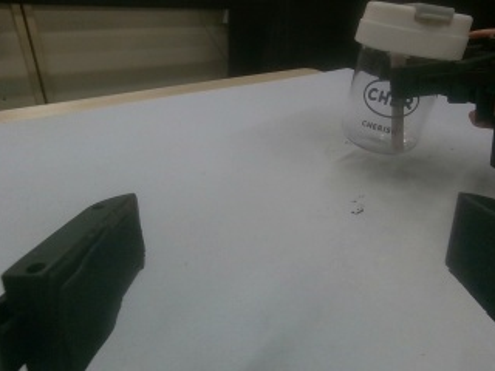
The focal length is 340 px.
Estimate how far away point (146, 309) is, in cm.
17.1
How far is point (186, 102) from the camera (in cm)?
43.5
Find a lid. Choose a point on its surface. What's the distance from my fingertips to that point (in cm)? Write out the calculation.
Where the fingertips would meet: pixel (290, 208), depth ≈ 11.4 cm
Lid: pixel (419, 30), depth ≈ 23.3 cm
Forward = object depth - fingertip depth = 23.3 - 11.4 = 11.9 cm
Right of the fingertips ≈ 10.1 cm
Down from the fingertips ≈ -11.6 cm
Total distance = √(forward² + right² + down²) = √(11.9² + 10.1² + (-11.6)²) = 19.4 cm
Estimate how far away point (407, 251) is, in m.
0.229
